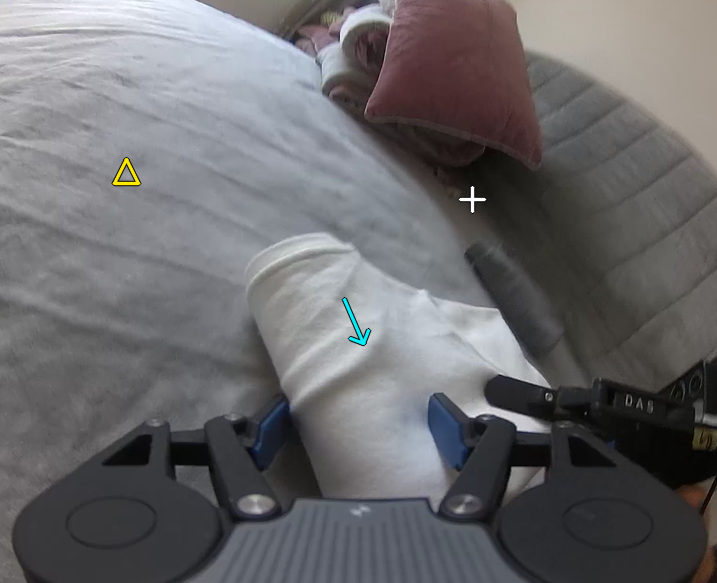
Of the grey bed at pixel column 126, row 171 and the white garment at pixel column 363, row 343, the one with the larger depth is the grey bed.
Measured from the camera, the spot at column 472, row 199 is 36.7 inches away.
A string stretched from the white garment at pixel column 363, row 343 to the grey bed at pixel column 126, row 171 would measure 7.6 inches.
